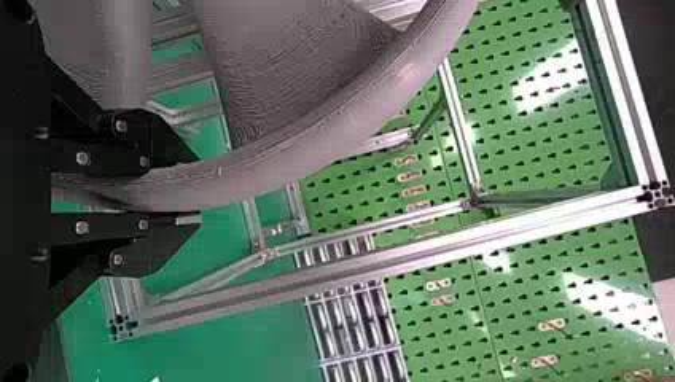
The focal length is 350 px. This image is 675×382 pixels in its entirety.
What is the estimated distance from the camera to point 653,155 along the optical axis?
250 mm

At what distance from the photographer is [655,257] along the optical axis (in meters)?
1.099

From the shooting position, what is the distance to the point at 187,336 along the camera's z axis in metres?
0.374

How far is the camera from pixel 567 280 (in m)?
1.057

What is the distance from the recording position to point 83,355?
0.804 feet

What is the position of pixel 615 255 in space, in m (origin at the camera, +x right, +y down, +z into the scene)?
(0.853, 0.189, 1.049)

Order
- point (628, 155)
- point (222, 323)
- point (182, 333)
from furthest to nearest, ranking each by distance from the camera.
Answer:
1. point (222, 323)
2. point (182, 333)
3. point (628, 155)

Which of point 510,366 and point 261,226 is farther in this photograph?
point 510,366

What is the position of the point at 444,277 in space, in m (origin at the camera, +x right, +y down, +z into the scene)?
(0.332, 0.263, 1.079)

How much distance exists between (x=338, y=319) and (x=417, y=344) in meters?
0.321

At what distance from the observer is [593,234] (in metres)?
1.053

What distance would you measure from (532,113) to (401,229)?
0.545 m

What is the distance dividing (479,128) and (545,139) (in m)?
0.204

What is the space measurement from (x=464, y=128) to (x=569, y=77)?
2.269 ft

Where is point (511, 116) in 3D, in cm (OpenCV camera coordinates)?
(53.9, -24.2, 106.8)

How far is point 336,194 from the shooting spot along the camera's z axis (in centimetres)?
109.9

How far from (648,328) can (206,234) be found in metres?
1.319

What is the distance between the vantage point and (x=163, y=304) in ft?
0.908

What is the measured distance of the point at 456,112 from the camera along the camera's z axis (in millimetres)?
630

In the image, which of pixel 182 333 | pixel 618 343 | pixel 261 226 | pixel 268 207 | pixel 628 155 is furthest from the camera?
pixel 618 343

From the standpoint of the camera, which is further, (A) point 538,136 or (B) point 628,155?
(A) point 538,136

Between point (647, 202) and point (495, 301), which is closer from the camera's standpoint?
point (647, 202)

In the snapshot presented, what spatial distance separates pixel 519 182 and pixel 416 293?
1.557 ft
